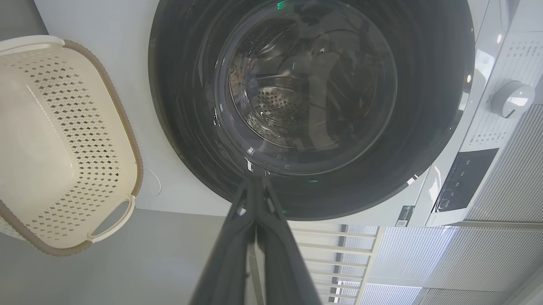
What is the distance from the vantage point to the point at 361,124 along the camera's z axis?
1.228 ft

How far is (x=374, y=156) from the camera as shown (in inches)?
15.09

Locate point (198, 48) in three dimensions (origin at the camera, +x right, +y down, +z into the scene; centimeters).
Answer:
(-10.5, -14.8, 31.5)

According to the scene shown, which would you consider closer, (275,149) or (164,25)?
(164,25)

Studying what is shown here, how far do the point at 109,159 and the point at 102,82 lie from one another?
0.514 ft

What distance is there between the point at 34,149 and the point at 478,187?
79.2cm

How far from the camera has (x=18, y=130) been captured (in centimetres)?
33.2

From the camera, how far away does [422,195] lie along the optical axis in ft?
1.44

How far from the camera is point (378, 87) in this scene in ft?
1.12

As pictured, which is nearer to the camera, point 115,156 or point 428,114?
point 428,114

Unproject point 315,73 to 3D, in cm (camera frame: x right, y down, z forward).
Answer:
(6.9, -12.5, 35.8)

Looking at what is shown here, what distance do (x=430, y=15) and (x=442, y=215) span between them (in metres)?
0.39

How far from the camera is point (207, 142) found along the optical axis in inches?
15.32

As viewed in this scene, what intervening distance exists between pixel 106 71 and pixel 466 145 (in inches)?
24.03

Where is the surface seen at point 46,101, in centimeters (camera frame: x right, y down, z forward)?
(-39.2, -8.9, 36.2)

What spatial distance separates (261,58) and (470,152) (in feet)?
1.23

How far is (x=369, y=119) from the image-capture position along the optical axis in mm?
368

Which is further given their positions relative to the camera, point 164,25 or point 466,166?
point 466,166

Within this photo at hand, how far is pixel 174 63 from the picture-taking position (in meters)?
0.32

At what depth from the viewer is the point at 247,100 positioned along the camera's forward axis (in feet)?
1.28

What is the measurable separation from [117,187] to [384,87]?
0.50 metres
